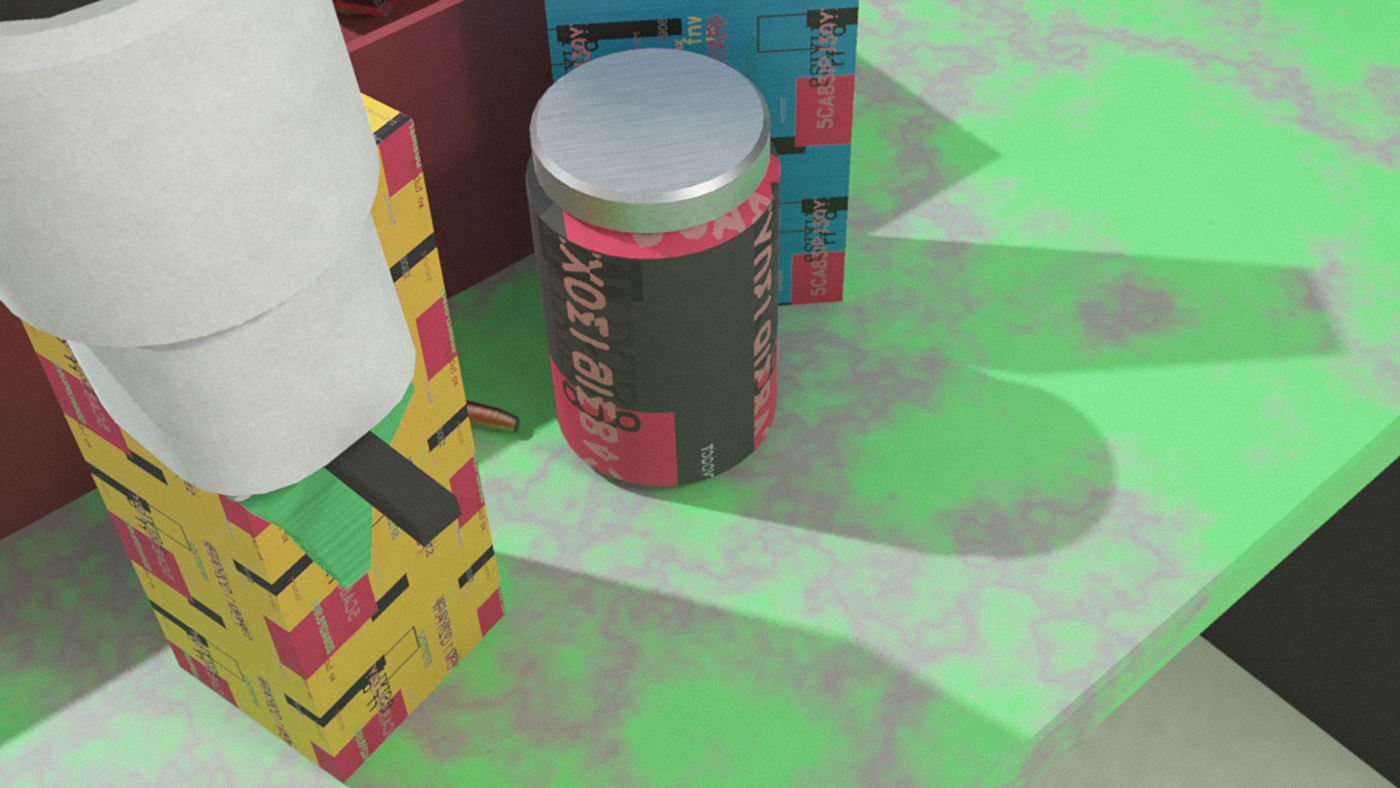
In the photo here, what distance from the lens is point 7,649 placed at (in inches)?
20.91

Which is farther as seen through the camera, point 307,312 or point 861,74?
point 861,74

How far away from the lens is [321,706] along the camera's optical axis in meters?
0.47

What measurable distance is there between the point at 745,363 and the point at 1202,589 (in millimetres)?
160

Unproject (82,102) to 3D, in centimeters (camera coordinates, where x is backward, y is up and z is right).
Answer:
(-21.0, 3.6, -7.6)

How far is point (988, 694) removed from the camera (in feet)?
1.68

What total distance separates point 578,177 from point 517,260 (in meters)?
0.17

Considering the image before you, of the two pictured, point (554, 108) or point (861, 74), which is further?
point (861, 74)

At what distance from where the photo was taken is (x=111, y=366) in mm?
262

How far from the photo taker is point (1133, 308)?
0.62 metres

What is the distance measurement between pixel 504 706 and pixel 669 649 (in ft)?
0.17

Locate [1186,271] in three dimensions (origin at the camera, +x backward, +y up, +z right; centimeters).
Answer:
(-63.0, 4.5, 17.9)

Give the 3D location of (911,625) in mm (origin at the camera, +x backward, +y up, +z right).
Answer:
(-529, -72, 65)

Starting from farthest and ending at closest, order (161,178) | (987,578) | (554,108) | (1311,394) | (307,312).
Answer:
(1311,394)
(987,578)
(554,108)
(307,312)
(161,178)

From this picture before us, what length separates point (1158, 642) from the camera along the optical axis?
20.86 inches

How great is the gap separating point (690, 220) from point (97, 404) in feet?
0.54

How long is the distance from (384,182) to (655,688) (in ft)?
0.64

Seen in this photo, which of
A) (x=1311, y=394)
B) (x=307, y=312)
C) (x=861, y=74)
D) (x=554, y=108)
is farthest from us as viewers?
(x=861, y=74)

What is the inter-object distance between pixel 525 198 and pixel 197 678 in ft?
0.69

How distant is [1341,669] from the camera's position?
127.5cm

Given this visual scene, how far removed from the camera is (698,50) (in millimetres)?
535

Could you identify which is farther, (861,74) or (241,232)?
(861,74)

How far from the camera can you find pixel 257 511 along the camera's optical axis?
0.28m
